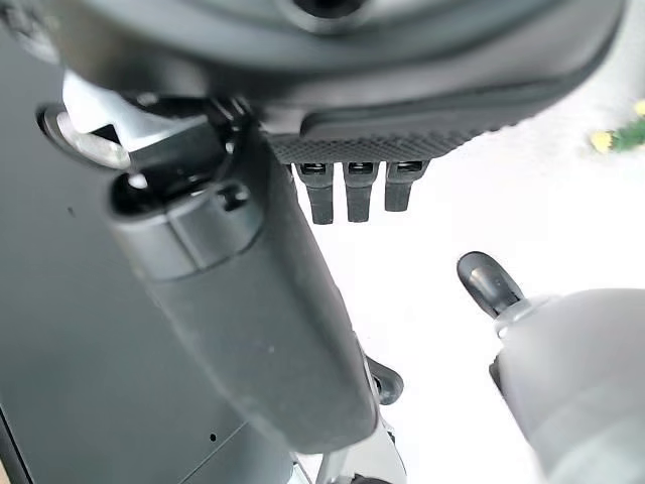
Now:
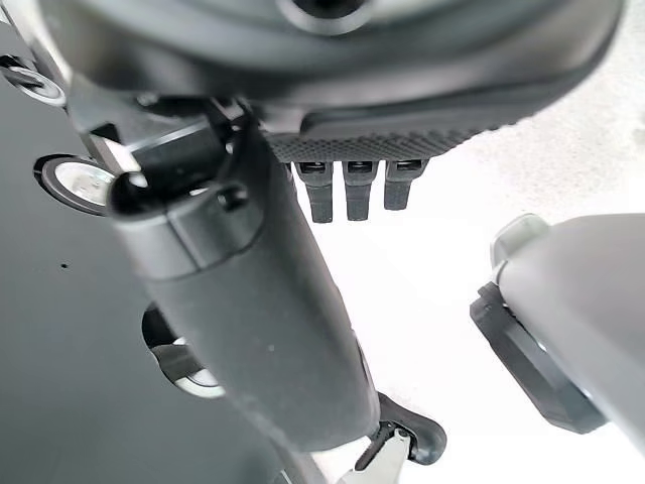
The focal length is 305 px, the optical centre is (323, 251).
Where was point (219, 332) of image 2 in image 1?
on the gripper
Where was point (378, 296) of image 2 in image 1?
[363, 264]
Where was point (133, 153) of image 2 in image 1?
on the gripper
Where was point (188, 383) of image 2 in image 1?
hidden
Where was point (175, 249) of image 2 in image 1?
on the gripper
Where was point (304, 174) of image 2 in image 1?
on the gripper
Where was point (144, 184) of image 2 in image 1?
on the gripper
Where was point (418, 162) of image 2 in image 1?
on the gripper
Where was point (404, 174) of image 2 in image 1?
on the gripper
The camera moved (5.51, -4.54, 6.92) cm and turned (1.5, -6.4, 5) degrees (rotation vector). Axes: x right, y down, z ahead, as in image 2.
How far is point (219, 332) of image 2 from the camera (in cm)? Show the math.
Match in image 1: it moves with the camera, so can't triangulate
Depth by eye ≈ 6.2 cm
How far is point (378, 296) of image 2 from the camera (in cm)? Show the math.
Match in image 1: (363, 264)
Lens distortion: small
Corrected for the turn = (363, 264) rotated by (-1.5, 6.4, -5) degrees = (400, 267)
Disparity in y = 267 − 296 = -29 px
Pixels from centre = 267 − 251 = 16 px
Depth = (focal length × move down − pixels from centre × move ahead) / disparity = (305 × (-4.54) − 16 × 6.92) / (-29) = (-1384.7 − 110.72) / (-29) = -1495.42 / (-29) = 51.6 cm
